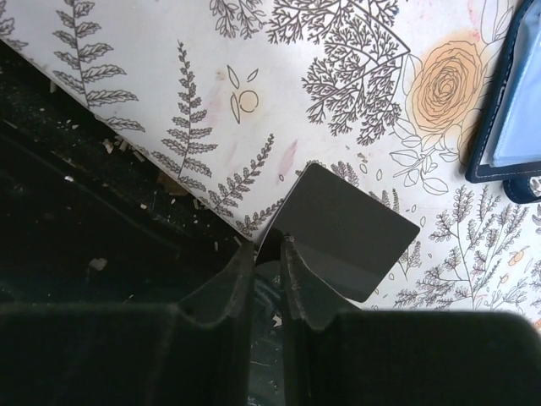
- As seen in the photo, which lies farther from the camera: pixel 117,336 or pixel 416,172? Use a full sentence.
- Between pixel 117,336 and pixel 416,172, the object deeper in the scene is pixel 416,172.
- Measure pixel 311,250 to pixel 8,103, straight line. No need to be exact. Use a full sentence.
- Between pixel 311,250 and pixel 8,103, the distance is 13cm.
- What is the depth value of pixel 194,242? No need to be exact. Use a full sentence.
- The distance from the camera to pixel 194,242 is 14cm.
- Determine whether pixel 496,32 is positioned farther from the camera than pixel 8,103.
- yes
- How far does pixel 311,250 lie from the point of view of this shot? No need to be exact. Use a full sentence.
- By my estimate, pixel 311,250 is 16cm from the camera.
- How far would I have to move to get from pixel 117,336 to pixel 496,32 in a straight line? No need to be exact. Use a full sentence.
- Measured point to point, pixel 117,336 and pixel 496,32 are 18cm apart.
- At what distance from the camera does pixel 391,160 appear? No need to be exact. Use a full sentence.
- The camera is separated from pixel 391,160 by 15cm.
- Could you work out the distance between pixel 416,172 and pixel 391,160? No need to be exact. Use a full sentence.
- From pixel 416,172 to pixel 391,160 it is 2cm.
